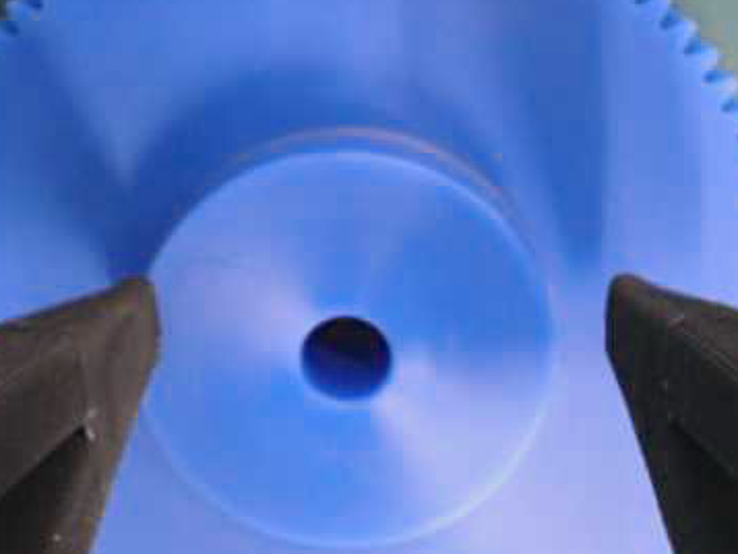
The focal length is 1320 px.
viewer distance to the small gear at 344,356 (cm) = 17.9
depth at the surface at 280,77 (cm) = 16.6
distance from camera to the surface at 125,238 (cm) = 17.3
